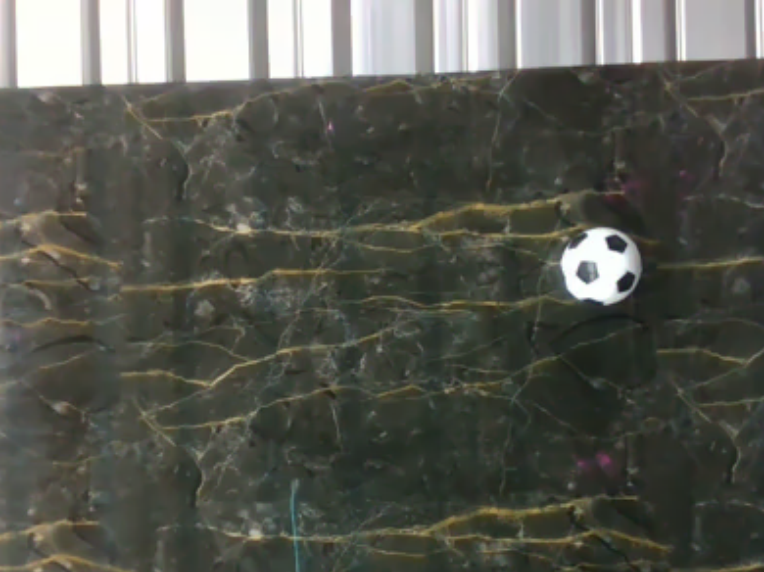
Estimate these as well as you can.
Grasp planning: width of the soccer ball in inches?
1.4

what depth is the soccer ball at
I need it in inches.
15.4

